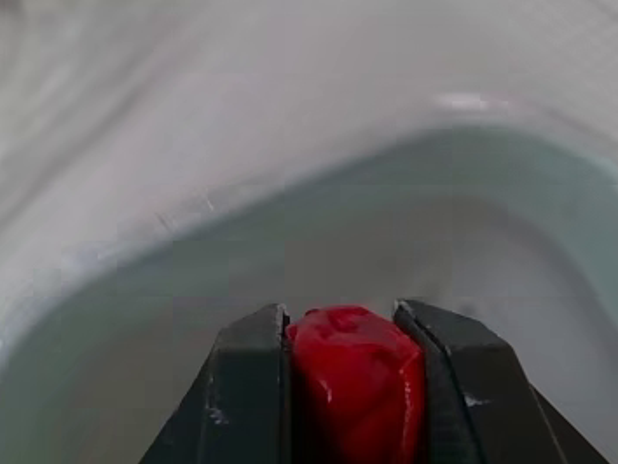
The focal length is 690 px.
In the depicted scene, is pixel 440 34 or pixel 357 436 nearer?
pixel 357 436

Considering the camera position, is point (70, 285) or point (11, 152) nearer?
point (70, 285)

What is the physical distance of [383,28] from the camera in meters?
0.24

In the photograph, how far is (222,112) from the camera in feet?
0.77

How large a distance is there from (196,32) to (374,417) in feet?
0.67

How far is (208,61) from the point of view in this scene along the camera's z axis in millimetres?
242

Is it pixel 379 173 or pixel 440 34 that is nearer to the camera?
pixel 379 173

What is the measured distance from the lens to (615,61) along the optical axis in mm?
231

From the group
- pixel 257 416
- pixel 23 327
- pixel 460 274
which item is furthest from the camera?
pixel 460 274

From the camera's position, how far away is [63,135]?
236 mm

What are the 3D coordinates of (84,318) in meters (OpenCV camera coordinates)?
(-0.047, 0.018, 0.138)

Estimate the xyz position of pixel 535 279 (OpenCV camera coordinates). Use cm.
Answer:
(5.3, 1.1, 16.1)

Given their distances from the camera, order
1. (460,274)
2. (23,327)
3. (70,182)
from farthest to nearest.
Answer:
1. (70,182)
2. (460,274)
3. (23,327)

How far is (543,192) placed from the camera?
14.4 centimetres

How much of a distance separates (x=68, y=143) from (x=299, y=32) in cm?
8.9

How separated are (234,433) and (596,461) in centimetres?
3.4

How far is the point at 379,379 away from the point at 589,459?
22 mm

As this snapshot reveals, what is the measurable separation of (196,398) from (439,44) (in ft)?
0.64

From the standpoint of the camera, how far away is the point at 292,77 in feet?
0.78

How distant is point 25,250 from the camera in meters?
0.22

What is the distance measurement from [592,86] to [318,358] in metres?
0.19

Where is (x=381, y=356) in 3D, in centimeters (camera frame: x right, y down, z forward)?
(0.8, 1.4, 7.5)

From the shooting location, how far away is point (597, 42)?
0.767 ft
